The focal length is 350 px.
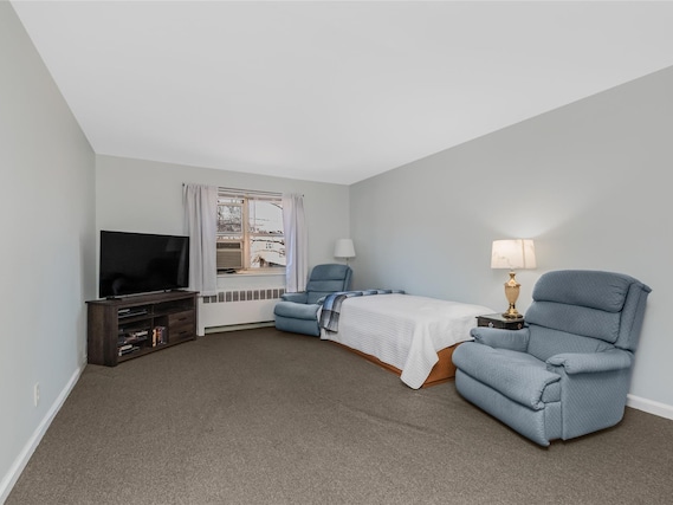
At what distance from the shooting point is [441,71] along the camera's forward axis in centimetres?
250

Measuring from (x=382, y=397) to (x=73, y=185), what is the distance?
3326 millimetres

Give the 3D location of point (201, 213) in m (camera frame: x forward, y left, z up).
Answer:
(5.14, 1.92, 0.56)

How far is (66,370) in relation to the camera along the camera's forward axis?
302cm

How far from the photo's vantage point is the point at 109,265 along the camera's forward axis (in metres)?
3.98

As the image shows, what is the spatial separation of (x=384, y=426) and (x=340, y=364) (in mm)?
1382

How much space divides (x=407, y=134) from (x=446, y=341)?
2198 mm

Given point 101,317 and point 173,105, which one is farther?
point 101,317

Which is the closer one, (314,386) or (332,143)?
(314,386)

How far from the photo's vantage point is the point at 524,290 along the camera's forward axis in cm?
338

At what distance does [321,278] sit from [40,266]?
3706 mm

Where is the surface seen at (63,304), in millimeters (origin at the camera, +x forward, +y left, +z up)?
(2918, 2182, -417)

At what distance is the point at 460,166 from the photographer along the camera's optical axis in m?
4.15

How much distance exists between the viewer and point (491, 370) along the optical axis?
2.34m

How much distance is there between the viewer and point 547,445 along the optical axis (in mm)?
1992

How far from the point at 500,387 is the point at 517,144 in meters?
2.43

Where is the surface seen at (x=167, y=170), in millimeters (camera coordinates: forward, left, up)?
(5005, 2343, 1135)

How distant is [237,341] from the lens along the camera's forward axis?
476 centimetres

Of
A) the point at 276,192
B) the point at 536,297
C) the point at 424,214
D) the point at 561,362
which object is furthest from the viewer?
the point at 276,192

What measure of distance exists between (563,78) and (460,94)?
2.43ft

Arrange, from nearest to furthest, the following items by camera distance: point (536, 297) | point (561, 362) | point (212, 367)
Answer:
point (561, 362)
point (536, 297)
point (212, 367)

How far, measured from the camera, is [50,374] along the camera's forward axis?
8.35 ft
